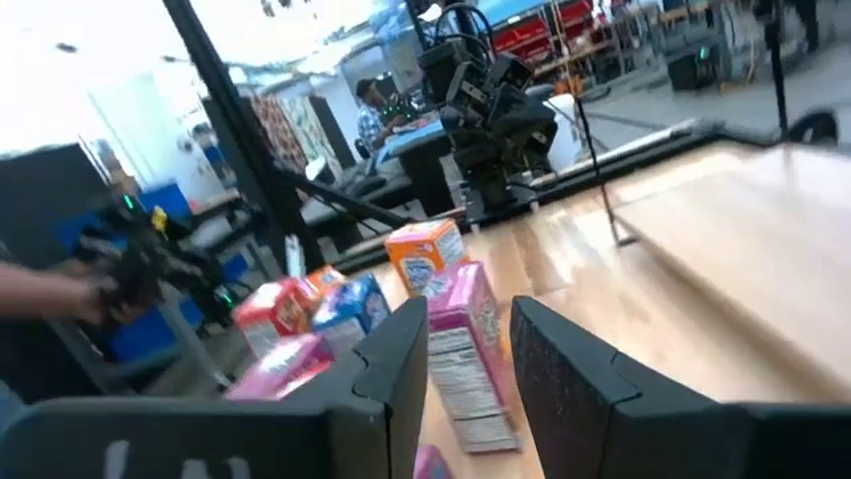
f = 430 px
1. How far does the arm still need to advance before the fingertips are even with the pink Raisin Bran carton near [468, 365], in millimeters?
135 mm in the pointing direction.
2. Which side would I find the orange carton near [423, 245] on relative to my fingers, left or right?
From what I can see, left.
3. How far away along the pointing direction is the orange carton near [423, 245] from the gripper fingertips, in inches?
I'd say 12.0 in.
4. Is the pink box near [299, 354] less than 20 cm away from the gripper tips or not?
Nope.
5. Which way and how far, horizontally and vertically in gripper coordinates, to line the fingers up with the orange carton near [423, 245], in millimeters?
Move the gripper 14 mm left and 99 mm down.
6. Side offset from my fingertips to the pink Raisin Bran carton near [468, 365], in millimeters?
Roughly 16 mm right.
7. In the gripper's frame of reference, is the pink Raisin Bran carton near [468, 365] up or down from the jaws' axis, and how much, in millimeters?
The gripper should go 116 mm down.
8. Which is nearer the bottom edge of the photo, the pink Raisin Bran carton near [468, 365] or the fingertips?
The pink Raisin Bran carton near [468, 365] is nearer the bottom of the photo than the fingertips.
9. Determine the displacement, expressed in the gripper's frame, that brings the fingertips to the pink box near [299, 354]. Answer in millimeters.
The hand-frame displacement from the fingertips to the pink box near [299, 354] is 104 mm left, 132 mm down and 169 mm forward.
